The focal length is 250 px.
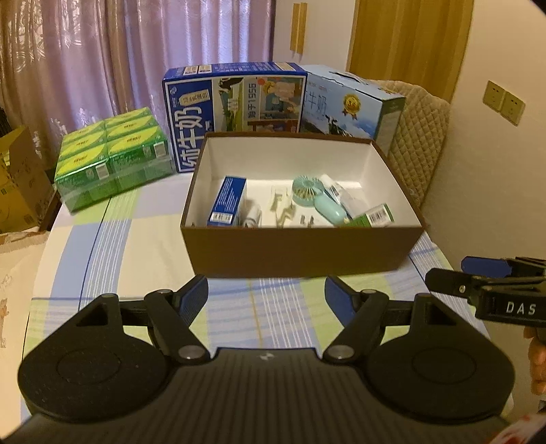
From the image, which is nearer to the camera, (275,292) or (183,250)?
(275,292)

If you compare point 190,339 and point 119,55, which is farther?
point 119,55

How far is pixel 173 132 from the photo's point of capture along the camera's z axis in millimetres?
472

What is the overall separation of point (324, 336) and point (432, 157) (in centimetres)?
80.8

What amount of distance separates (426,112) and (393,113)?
0.326 m

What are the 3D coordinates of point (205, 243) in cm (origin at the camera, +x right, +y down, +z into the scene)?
(-7.7, 3.3, 31.2)

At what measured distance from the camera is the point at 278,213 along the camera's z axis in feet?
1.473

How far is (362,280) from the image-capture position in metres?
0.387

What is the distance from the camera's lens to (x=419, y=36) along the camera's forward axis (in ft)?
1.724

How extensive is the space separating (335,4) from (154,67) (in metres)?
1.019

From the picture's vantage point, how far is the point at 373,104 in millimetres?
452

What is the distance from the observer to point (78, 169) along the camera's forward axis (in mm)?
401

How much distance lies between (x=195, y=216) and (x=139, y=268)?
13.7 centimetres

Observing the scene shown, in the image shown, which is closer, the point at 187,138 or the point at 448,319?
the point at 448,319

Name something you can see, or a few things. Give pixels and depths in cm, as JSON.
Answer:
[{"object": "open brown box", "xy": [300, 249], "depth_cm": 32.9}, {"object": "blue carton", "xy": [227, 201], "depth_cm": 40.2}, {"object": "white bottle", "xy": [332, 190], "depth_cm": 50.5}, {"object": "teal hand fan", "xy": [312, 194], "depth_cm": 48.3}, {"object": "green shrink-wrapped pack", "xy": [113, 157], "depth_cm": 43.5}, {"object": "green barcoded carton", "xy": [373, 216], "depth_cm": 33.1}]

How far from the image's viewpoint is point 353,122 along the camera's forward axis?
0.515m

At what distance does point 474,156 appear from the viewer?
678mm

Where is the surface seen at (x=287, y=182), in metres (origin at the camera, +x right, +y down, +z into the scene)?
(0.043, -0.075, 0.547)
